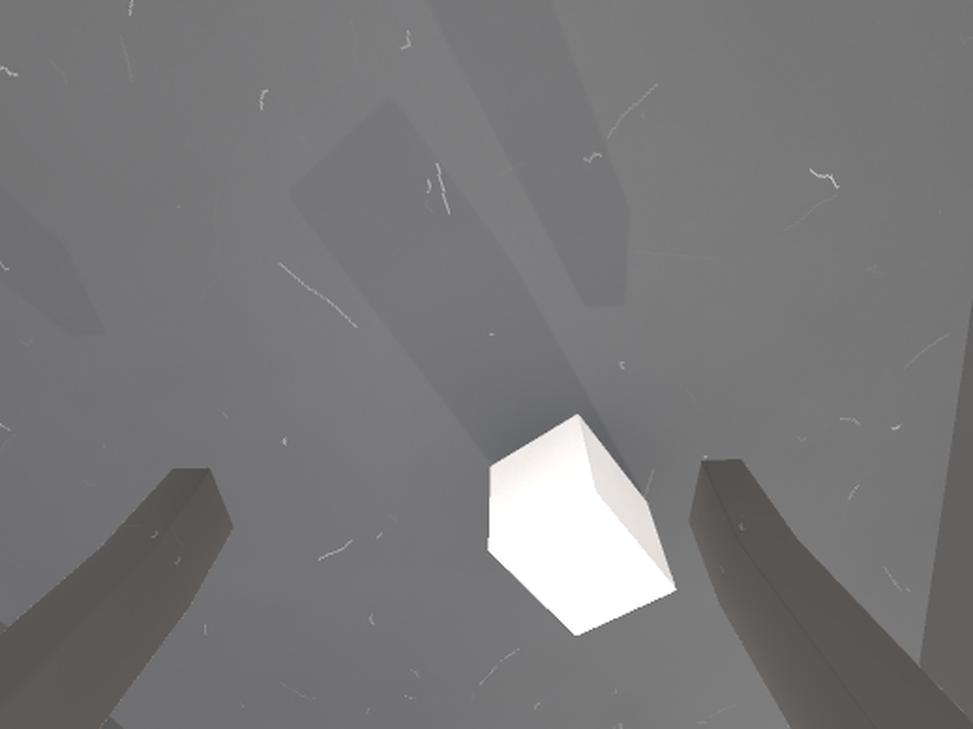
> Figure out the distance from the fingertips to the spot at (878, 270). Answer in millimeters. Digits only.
93
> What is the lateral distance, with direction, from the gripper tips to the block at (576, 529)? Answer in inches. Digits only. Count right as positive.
0.9
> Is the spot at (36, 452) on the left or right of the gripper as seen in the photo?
left
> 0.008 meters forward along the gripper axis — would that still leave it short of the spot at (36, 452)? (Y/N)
Y
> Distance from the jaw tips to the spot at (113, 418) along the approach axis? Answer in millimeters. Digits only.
19
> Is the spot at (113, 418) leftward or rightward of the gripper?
left
